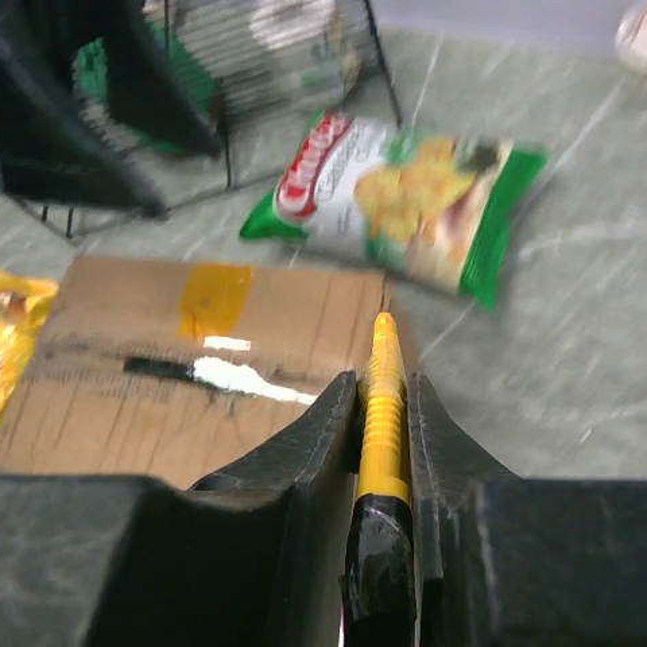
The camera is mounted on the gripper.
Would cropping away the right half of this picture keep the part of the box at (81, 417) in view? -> Yes.
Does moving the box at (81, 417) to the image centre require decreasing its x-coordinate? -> No.
